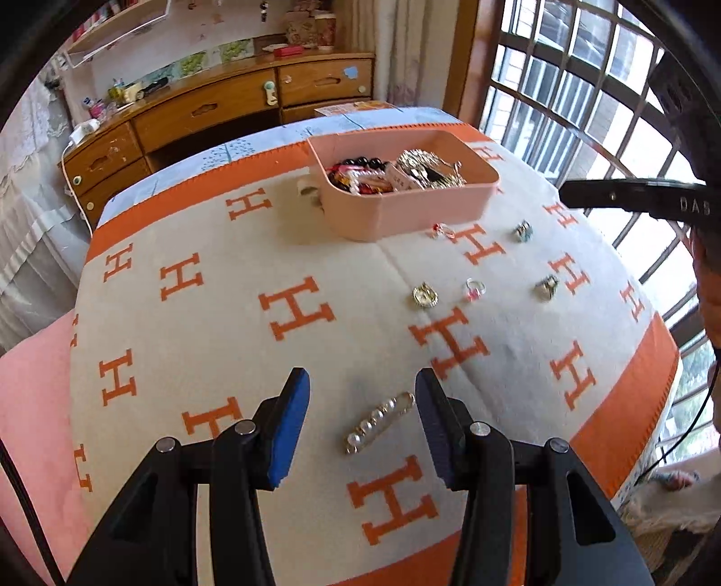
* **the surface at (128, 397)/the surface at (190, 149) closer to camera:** The surface at (128, 397).
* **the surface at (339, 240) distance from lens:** 23.7 centimetres.
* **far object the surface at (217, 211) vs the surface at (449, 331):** The surface at (217, 211).
